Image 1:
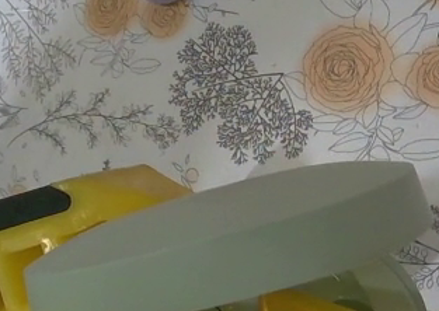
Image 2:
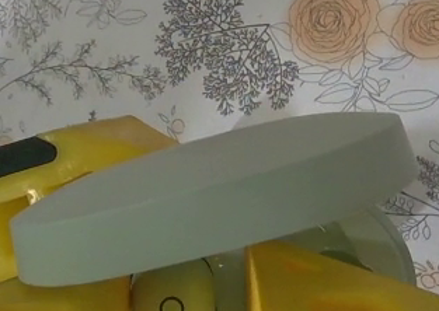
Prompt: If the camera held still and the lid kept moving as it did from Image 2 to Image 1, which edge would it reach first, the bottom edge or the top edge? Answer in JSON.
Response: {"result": "the bottom edge"}

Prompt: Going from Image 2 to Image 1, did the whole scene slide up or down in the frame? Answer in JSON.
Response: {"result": "down"}

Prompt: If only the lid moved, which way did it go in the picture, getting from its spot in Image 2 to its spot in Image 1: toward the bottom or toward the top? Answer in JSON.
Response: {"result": "toward the bottom"}

